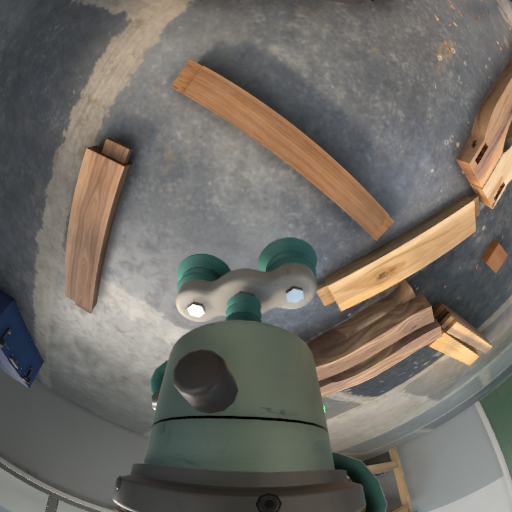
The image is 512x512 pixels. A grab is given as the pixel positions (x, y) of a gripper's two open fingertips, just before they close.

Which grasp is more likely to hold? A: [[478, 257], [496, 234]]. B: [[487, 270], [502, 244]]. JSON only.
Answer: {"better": "B", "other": "slips"}

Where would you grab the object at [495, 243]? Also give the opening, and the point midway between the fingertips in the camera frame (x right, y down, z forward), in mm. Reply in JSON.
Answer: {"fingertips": [[485, 267], [501, 242]], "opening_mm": 85, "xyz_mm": [650, -2, 426]}

